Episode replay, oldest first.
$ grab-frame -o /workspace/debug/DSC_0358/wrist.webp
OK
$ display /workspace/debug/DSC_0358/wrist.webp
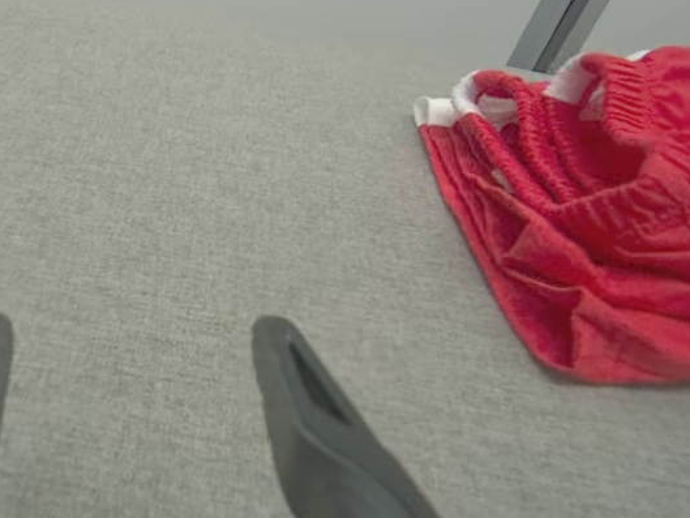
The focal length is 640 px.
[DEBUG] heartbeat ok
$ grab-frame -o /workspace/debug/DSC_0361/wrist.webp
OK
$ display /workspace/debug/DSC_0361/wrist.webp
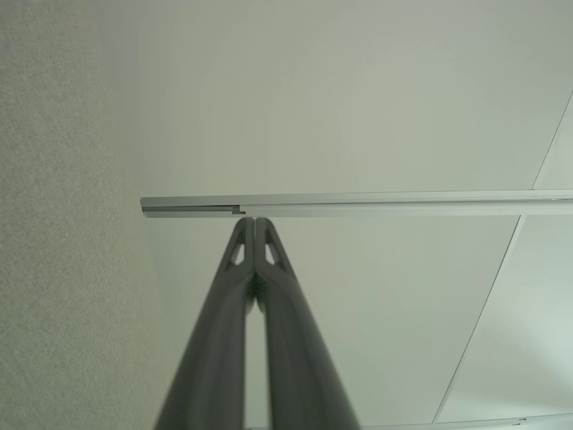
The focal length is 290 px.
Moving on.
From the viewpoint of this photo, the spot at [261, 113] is 56 cm away.
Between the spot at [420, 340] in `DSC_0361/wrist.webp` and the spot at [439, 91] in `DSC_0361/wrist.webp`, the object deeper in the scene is the spot at [420, 340] in `DSC_0361/wrist.webp`.
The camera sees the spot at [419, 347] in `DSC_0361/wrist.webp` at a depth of 88 cm.
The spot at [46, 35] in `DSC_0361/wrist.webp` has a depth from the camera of 20 cm.
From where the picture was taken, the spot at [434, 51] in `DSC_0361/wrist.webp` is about 54 cm away.
